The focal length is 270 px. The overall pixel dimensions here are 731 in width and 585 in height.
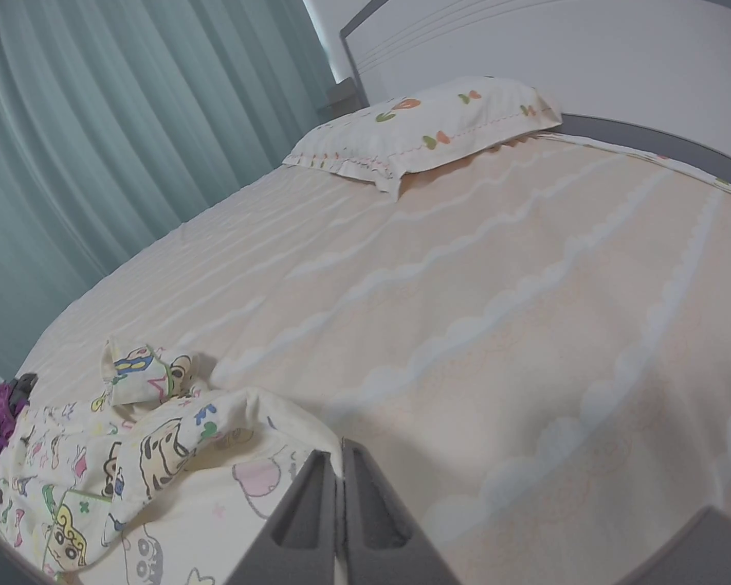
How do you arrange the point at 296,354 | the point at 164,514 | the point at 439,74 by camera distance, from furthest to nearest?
the point at 439,74 > the point at 296,354 > the point at 164,514

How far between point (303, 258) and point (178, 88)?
4.620 feet

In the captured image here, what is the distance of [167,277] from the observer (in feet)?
1.440

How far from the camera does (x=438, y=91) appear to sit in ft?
1.275

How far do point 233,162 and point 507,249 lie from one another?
1.443 metres

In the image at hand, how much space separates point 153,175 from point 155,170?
0.028 m

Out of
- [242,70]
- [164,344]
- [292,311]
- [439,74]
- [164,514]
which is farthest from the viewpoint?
[242,70]

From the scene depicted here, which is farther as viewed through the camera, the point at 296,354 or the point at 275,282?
the point at 275,282

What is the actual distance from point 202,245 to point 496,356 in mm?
580

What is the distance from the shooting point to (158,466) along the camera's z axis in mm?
90

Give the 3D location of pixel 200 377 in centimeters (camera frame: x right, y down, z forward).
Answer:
(-13.0, 6.7, 18.0)

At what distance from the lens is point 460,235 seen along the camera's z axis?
0.745 feet

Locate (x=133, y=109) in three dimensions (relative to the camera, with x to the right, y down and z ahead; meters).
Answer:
(-1.087, -0.922, 0.846)

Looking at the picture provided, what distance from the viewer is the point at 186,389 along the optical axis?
0.515 feet

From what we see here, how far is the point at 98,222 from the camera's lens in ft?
3.222

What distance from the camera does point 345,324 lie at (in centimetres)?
18.4

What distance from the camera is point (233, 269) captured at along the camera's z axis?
0.335 metres

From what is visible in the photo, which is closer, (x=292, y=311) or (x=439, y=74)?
(x=292, y=311)

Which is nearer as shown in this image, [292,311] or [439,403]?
[439,403]

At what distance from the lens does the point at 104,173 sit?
901 millimetres

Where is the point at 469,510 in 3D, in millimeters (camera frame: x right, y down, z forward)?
(43, 83, 81)

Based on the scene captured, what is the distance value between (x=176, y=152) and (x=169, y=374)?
1.432 meters

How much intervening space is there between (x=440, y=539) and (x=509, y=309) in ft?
0.414
